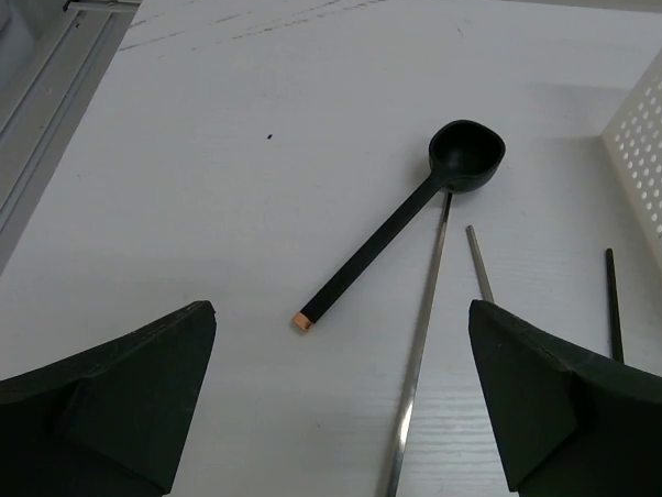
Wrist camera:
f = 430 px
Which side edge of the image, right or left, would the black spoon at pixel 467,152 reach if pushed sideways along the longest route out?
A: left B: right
A
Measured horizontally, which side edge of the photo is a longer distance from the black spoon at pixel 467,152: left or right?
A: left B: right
A
